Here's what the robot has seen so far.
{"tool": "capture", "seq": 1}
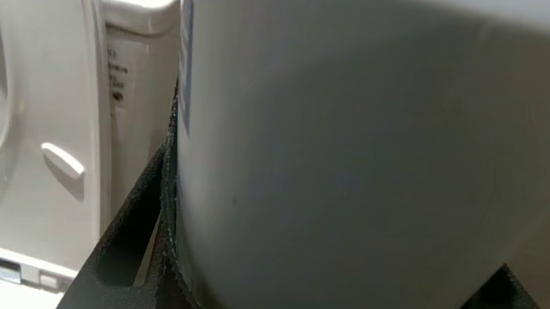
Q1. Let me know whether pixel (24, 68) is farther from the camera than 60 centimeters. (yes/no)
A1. no

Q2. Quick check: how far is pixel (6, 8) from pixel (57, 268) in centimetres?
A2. about 27.4 centimeters

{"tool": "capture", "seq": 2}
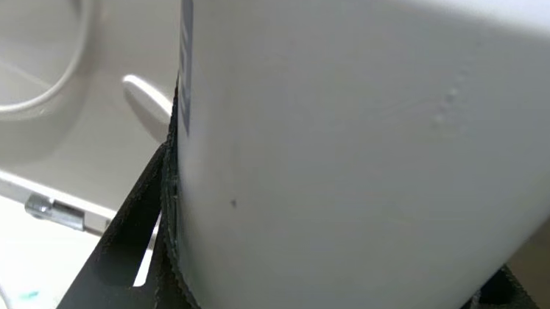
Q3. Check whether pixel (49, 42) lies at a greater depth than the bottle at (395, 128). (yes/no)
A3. yes

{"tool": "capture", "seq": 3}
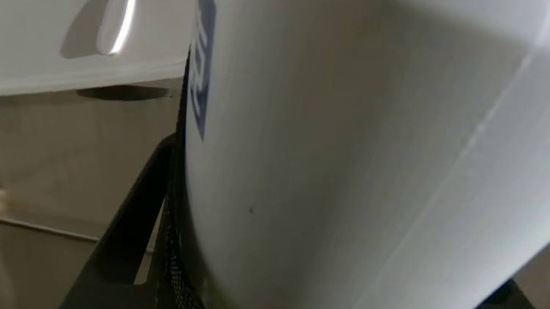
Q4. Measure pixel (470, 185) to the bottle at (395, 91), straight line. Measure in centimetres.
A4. about 1.5 centimeters

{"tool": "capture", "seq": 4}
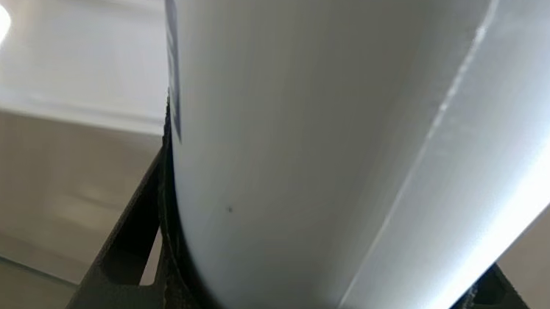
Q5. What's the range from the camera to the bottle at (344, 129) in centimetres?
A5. about 4.6 centimeters

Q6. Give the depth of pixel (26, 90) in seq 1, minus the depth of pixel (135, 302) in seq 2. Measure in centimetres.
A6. 30.9 centimeters

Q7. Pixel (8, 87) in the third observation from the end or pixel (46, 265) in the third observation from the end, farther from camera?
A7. pixel (46, 265) in the third observation from the end

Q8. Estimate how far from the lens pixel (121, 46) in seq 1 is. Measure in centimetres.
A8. about 37.7 centimeters

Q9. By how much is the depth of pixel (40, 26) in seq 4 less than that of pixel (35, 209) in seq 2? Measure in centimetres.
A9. 19.2 centimeters

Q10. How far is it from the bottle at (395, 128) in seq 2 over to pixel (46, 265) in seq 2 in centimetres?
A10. about 43.5 centimeters

